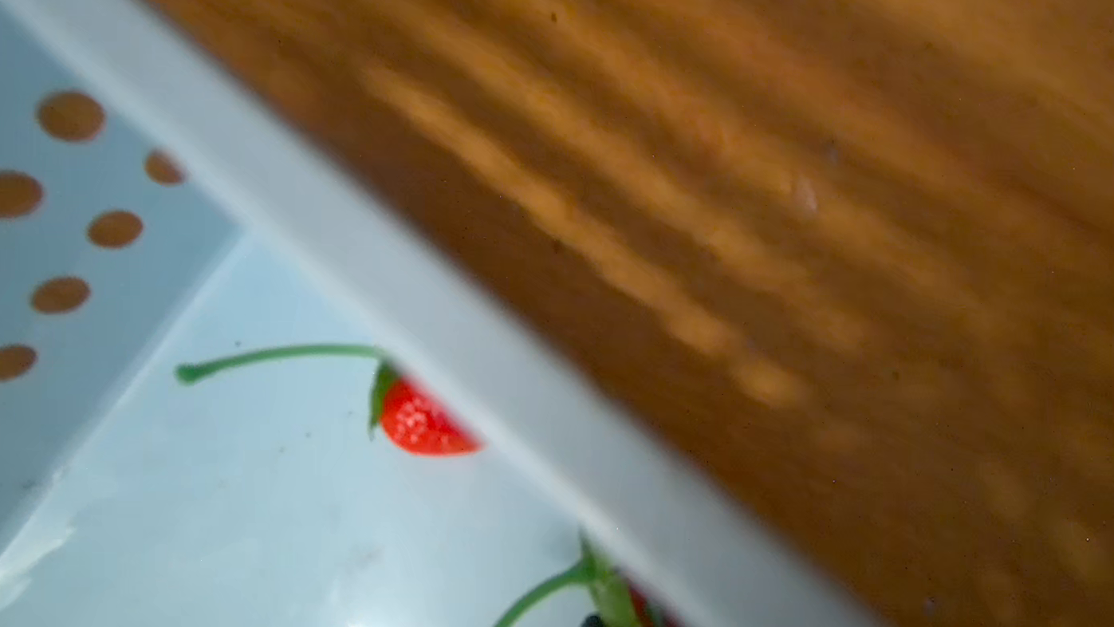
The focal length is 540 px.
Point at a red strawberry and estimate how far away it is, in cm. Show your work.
Location: (417, 423)
Opposite edges: (386, 393), (447, 455)
Span in the image = sqrt((447 - 386)^2 + (455 - 393)^2) = 87 px
Physical span ≈ 1.6 cm
Depth = focal length * physical span / span in the image = 540 * 1.6 / 87 = 9.9 cm
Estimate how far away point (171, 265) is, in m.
0.110
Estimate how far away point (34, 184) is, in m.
0.084
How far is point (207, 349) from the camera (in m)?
0.113
